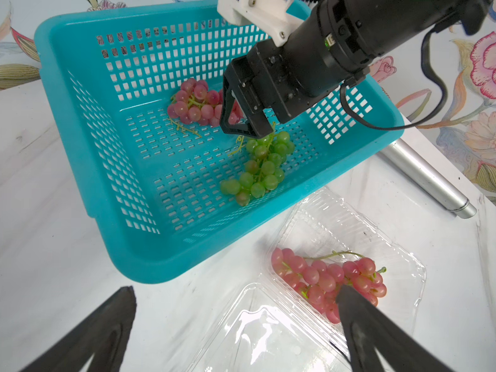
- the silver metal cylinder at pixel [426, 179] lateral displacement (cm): 32 right
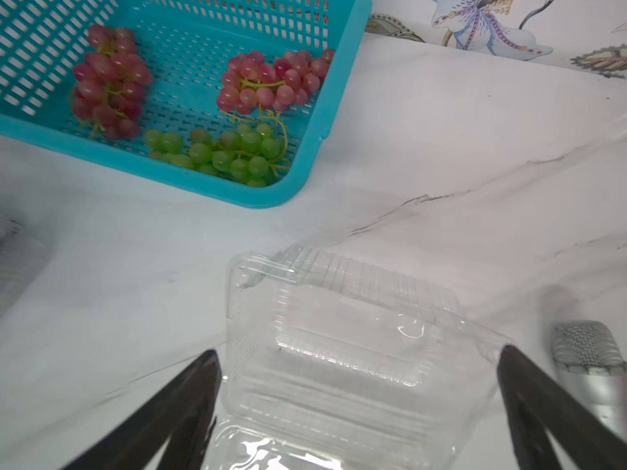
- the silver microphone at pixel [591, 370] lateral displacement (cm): 19 right
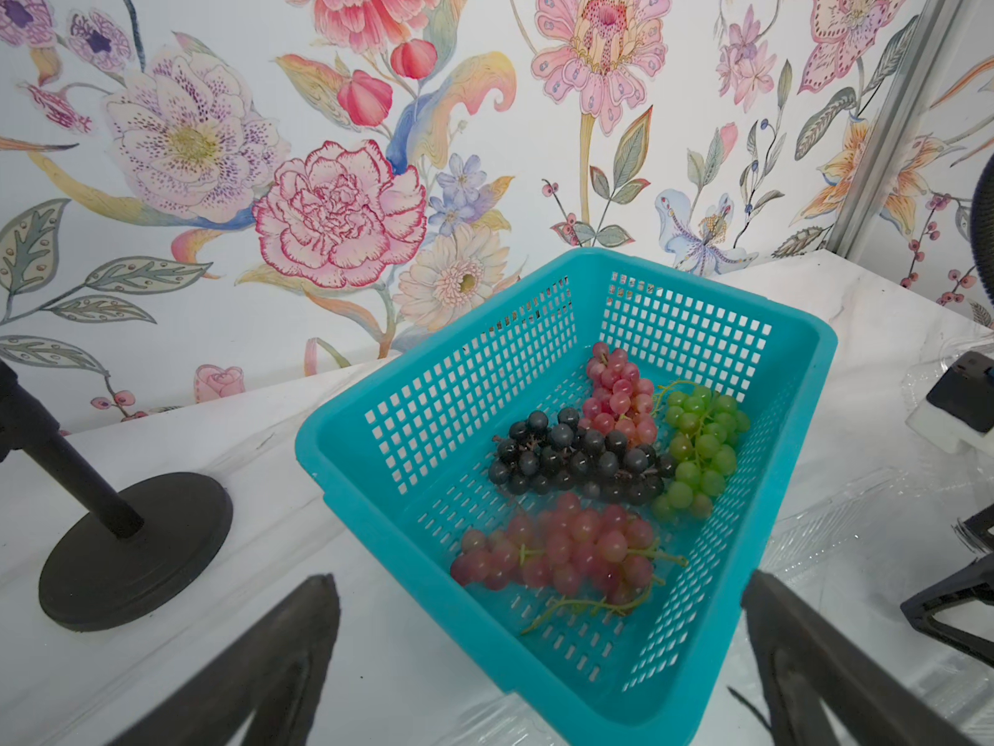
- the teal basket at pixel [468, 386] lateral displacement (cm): 6 left
